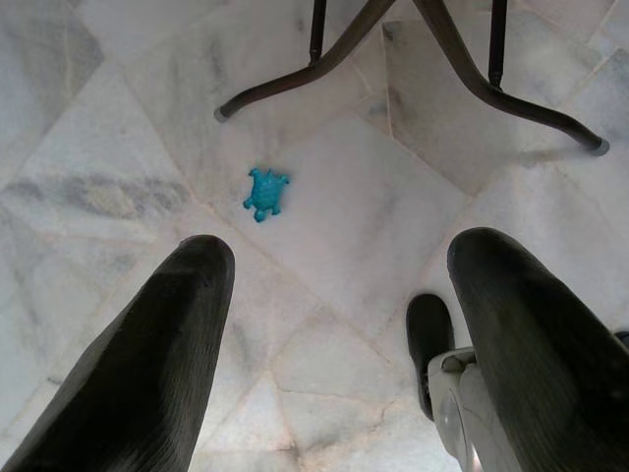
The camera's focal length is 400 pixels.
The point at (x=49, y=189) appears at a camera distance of 0.76 m.
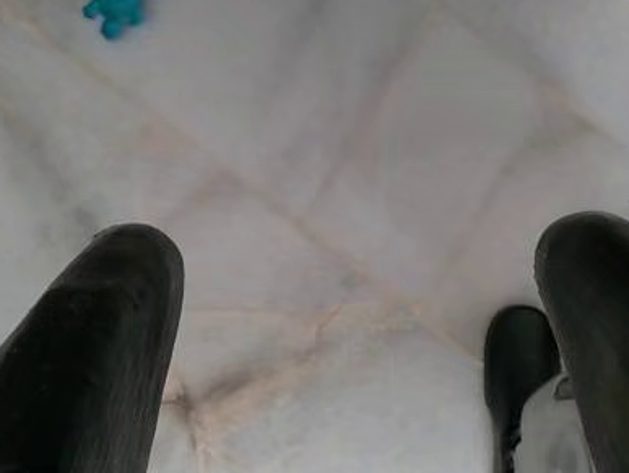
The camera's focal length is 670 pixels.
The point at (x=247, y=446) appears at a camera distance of 0.67 m.
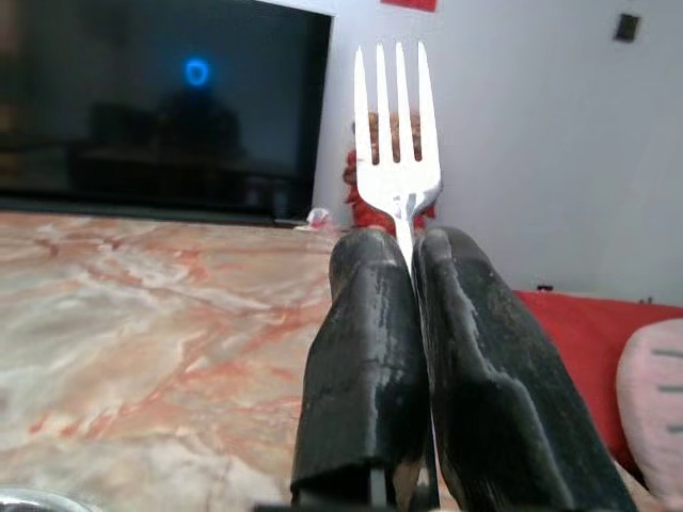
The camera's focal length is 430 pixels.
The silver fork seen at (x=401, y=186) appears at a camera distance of 0.12 m.
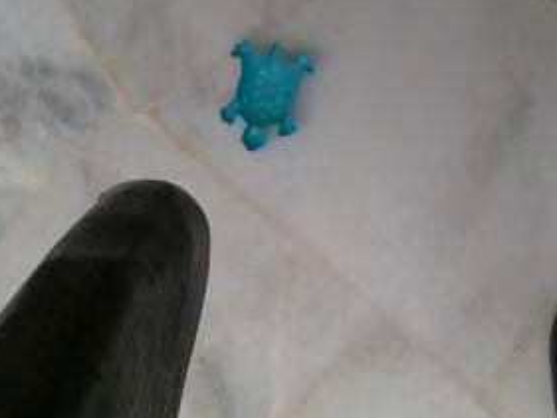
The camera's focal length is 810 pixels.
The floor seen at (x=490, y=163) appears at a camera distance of 0.65 m.
